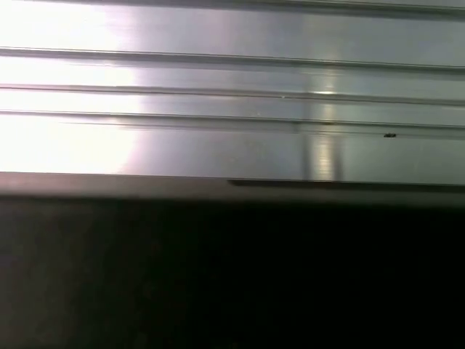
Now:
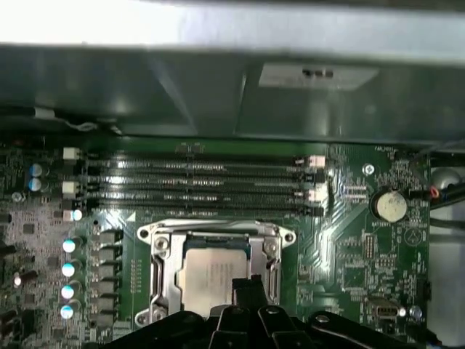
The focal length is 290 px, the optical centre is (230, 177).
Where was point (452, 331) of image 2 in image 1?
out of view
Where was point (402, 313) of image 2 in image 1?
out of view
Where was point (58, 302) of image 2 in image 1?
out of view
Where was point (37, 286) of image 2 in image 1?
out of view
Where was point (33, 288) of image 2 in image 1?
out of view
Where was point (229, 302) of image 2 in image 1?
out of view
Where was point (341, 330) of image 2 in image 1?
on the gripper
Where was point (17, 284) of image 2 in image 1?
out of view
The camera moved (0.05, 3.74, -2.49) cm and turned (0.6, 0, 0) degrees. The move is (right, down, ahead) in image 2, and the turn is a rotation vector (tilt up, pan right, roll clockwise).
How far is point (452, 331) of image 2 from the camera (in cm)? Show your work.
In image 1: out of view, so can't triangulate
Depth ≈ 20.7 cm
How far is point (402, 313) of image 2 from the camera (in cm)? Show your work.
In image 1: out of view, so can't triangulate
Depth ≈ 17.9 cm
